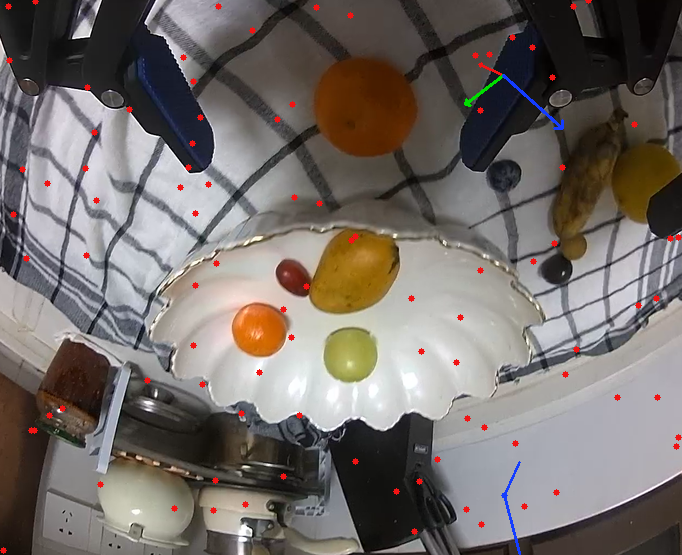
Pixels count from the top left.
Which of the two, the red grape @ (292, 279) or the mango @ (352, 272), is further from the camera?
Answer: the red grape
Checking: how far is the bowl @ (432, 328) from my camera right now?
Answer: 30.0 cm
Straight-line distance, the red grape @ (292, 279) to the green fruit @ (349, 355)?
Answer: 9.2 cm
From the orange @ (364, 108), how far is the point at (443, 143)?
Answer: 6.6 cm
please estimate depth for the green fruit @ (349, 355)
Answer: 27.8 cm
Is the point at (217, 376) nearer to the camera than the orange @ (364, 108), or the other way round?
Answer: the orange @ (364, 108)
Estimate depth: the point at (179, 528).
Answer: 35.6 cm
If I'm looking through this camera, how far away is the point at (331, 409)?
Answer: 34.3 cm
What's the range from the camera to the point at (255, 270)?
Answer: 23.9 cm
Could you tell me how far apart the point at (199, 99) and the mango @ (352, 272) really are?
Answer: 13.1 cm
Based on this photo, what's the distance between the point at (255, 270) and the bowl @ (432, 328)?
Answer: 16.7 cm
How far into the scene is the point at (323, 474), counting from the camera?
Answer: 54.6 cm
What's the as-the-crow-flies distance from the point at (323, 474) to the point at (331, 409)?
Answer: 30.3 cm
